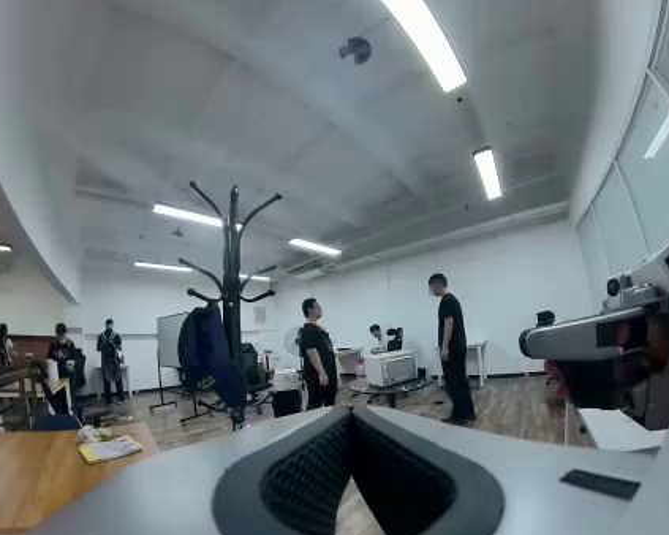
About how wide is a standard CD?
A standard CD is about 12 centimetres across.
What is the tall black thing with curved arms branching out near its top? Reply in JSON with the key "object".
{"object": "coat rack"}
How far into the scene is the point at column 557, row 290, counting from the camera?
The depth is 3.12 m.
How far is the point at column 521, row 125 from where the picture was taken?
Somewhere near 2.67 m.
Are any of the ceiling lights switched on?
Yes, several of the ceiling lights are on.
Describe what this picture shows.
A wide-angle view of a white-walled room with a wooden floor, where several people in dark clothes stand or sit among tables, a coat stand and various equipment.
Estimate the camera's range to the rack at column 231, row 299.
The camera is 0.67 m from the rack at column 231, row 299.
